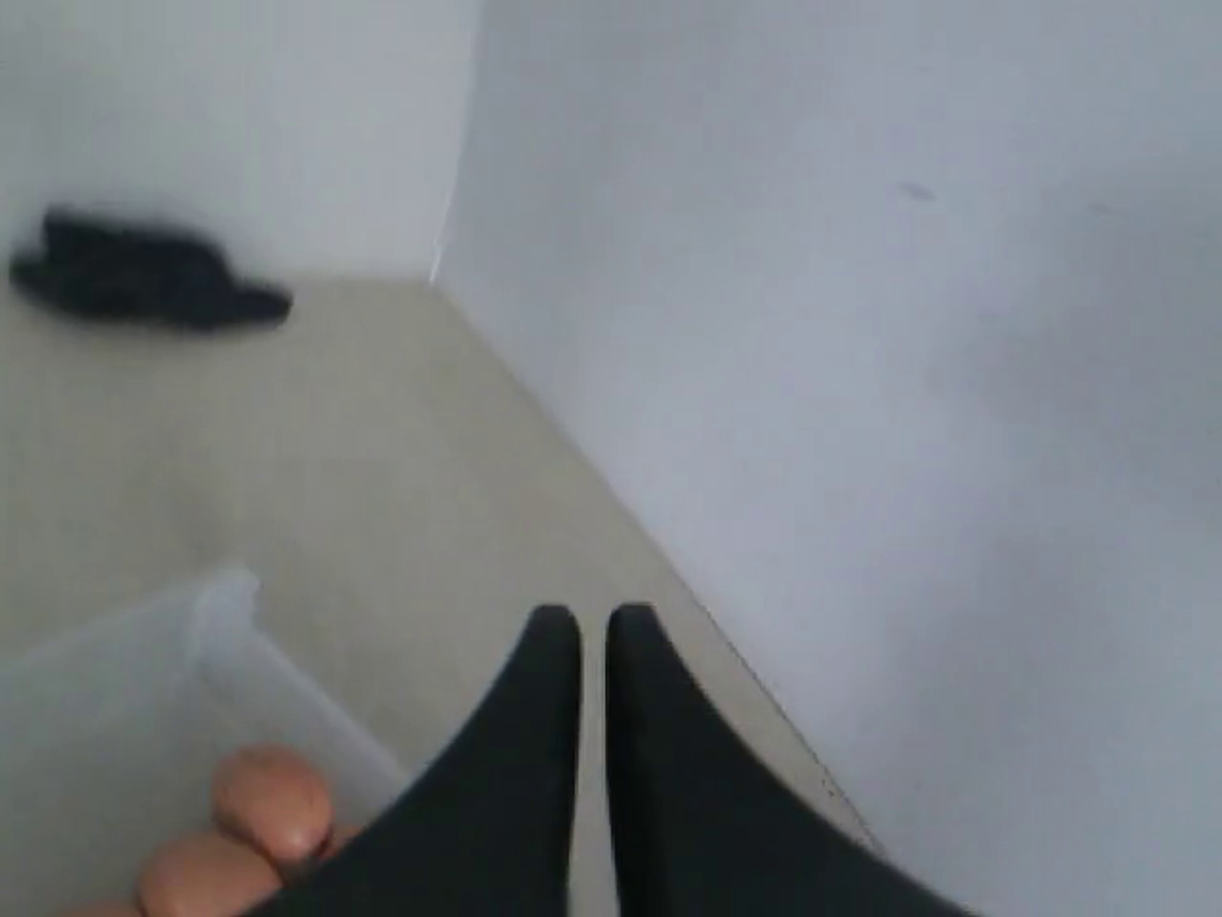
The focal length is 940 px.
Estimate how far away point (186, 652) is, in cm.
45.8
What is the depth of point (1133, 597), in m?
0.408
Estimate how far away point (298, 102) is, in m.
0.825
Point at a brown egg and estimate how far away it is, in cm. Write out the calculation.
Pixel: (201, 877)
Endpoints: (142, 874), (275, 874)
Apparent span = 275 - 142 = 133 px
Physical span: about 5.0 cm
Depth = focal length * physical span / apparent span = 940 * 5.0 / 133 = 35.3 cm
